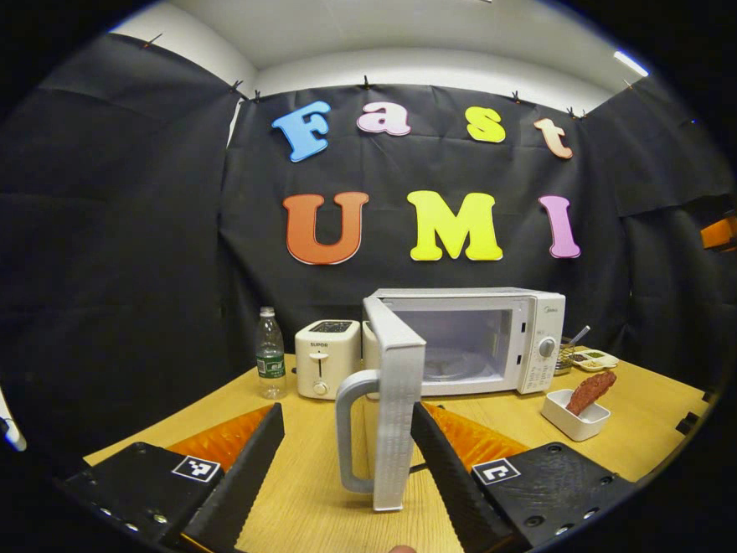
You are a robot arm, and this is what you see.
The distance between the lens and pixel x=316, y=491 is 21.3 centimetres.
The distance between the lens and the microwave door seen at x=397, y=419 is 13.9 centimetres.
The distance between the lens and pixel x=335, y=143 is 95.5 centimetres.
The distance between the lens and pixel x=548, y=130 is 93.2 centimetres.
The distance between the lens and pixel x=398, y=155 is 95.0 centimetres.
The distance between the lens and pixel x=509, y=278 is 89.7 centimetres.
